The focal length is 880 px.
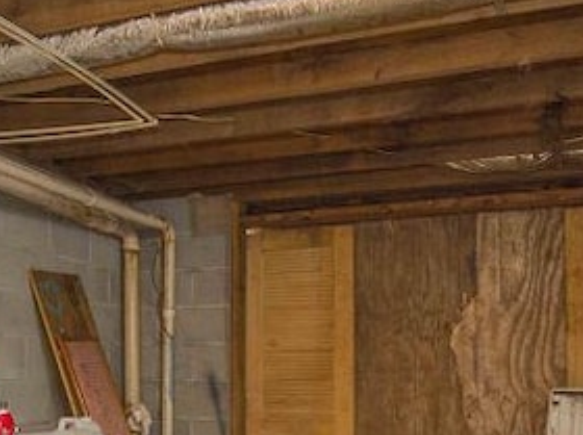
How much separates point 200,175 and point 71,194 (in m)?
0.64

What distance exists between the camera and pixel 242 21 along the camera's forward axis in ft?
7.27

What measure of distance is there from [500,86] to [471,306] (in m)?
1.46

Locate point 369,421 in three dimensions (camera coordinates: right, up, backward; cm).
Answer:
(38, -99, -426)

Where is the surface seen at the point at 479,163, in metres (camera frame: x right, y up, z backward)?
(0.80, 0.23, -3.67)

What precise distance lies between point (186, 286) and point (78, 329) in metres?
0.62

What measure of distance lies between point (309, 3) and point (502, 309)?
7.64ft

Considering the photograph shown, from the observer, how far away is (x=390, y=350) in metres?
4.24

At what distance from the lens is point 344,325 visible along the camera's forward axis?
433 centimetres

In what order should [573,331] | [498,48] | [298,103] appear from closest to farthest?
[498,48]
[298,103]
[573,331]

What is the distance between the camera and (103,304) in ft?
15.1

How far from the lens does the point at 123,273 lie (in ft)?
15.1

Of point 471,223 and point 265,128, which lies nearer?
point 265,128

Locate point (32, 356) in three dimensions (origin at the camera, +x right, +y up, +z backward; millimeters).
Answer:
(-1119, -611, -4049)

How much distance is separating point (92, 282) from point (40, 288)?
45cm

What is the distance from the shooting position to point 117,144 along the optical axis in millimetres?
3602

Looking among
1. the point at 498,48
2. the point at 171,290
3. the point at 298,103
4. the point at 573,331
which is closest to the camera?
the point at 498,48

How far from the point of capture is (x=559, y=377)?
12.8ft

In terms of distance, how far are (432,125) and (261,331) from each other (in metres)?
1.63

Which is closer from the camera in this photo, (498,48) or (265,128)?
(498,48)

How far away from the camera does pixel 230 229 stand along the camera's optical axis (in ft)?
15.0

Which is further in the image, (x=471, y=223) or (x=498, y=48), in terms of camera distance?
(x=471, y=223)

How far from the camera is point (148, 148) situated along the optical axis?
12.1 ft
